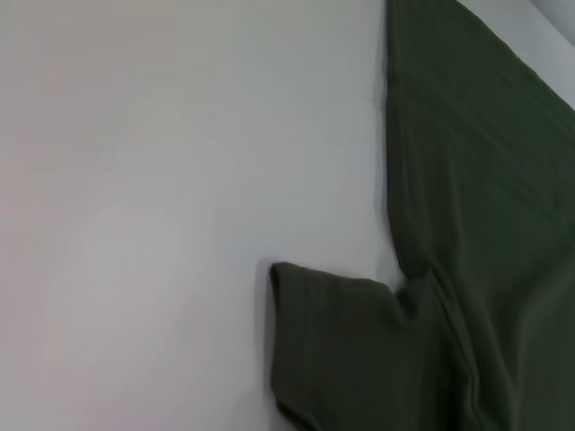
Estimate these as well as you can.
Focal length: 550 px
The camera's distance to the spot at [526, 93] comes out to 59.7 centimetres.
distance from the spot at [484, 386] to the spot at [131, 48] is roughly 23.2 centimetres
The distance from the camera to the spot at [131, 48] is 24.8 centimetres.
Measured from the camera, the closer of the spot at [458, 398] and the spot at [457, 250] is the spot at [458, 398].
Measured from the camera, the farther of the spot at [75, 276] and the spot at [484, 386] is the spot at [484, 386].
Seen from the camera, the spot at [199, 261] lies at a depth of 21.2 centimetres.
